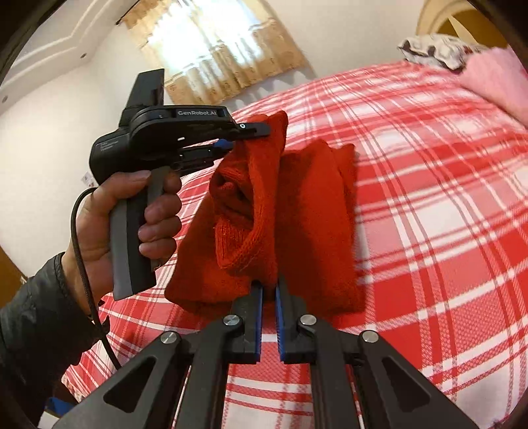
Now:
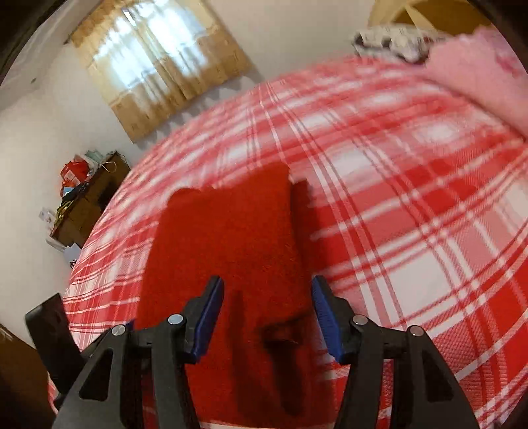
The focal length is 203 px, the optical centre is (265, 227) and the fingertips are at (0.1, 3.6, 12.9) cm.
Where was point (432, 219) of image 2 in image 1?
[451, 179]
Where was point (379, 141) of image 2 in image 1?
[415, 127]
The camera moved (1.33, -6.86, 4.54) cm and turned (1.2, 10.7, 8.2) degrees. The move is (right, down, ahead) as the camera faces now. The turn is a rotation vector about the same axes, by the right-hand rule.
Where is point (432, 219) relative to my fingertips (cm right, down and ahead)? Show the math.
Match in image 1: (451, 179)
Lens distortion: too large to triangulate
Depth by eye ≈ 13.9 cm
Right of the camera ≈ 15.2 cm
Down from the camera ≈ -0.7 cm
From the fingertips = (right, down, depth) − fingertips = (15.2, -0.7, 13.9) − (0.1, 3.6, 12.9) = (15.1, -4.3, 1.0) cm
Between the fingers? no
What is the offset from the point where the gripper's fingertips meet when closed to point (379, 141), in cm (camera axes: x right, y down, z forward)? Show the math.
Match in image 1: (415, 127)
Lens distortion: too large to triangulate
Depth by eye ≈ 23.1 cm
Right of the camera ≈ 15.8 cm
Down from the camera ≈ -11.9 cm
From the fingertips = (right, down, depth) − fingertips = (15.8, -11.9, 23.1) − (0.1, 3.6, 12.9) = (15.7, -15.5, 10.2) cm
Between the fingers? no
